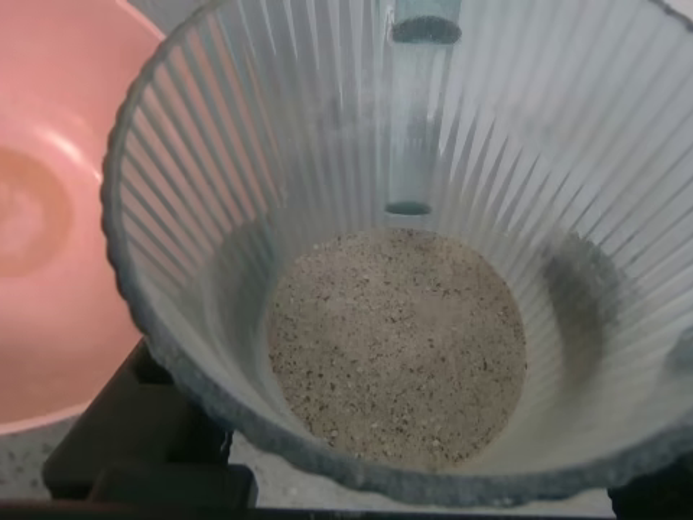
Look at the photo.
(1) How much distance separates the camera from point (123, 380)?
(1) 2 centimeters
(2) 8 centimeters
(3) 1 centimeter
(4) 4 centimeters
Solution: 2
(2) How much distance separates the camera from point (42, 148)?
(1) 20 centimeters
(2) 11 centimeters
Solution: 1
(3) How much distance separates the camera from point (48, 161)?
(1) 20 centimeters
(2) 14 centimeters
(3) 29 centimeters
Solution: 1
